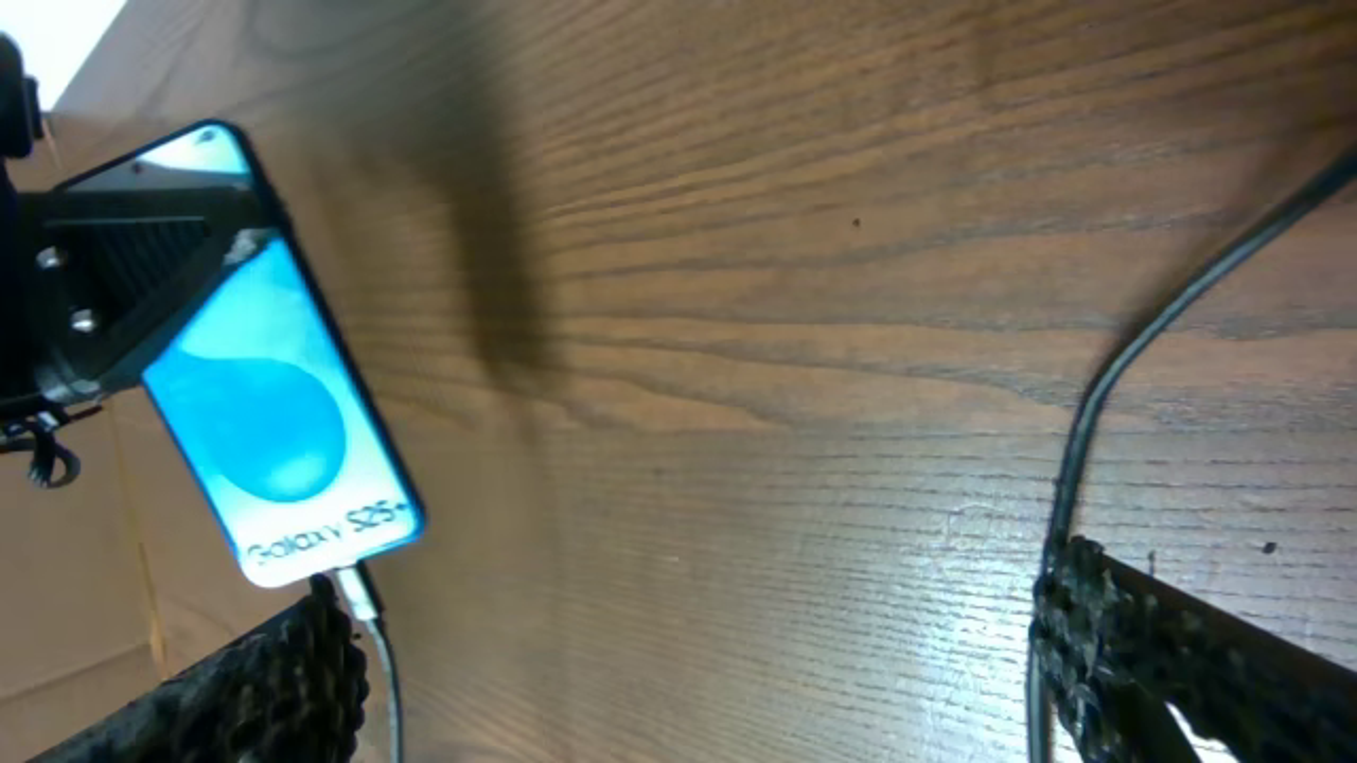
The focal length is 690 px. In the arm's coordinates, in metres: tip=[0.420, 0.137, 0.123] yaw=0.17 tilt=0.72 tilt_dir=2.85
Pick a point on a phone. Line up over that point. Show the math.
Phone: at (251, 382)
Spot straight below the gripper: (957, 454)
Gap right in the image ≈ -0.203 m
Gap up in the image ≈ 0.013 m
Image right, in the arm's axes = (cos(yaw), sin(yaw)) = (cos(0.17), sin(0.17)) = (0.986, 0.169)
Image up, in the arm's axes = (-sin(yaw), cos(yaw)) = (-0.169, 0.986)
Move = gap right × image right + gap up × image up = -0.203 × (0.986, 0.169) + 0.013 × (-0.169, 0.986) = (-0.202, -0.021) m
New position = tip + move = (0.420, 0.137) + (-0.202, -0.021) = (0.218, 0.116) m
Distance to move = √((-0.202)² + (-0.021)²) = 0.203 m
Already lined up (within 0.02 m)? 0.203 ≥ 0.02, so no
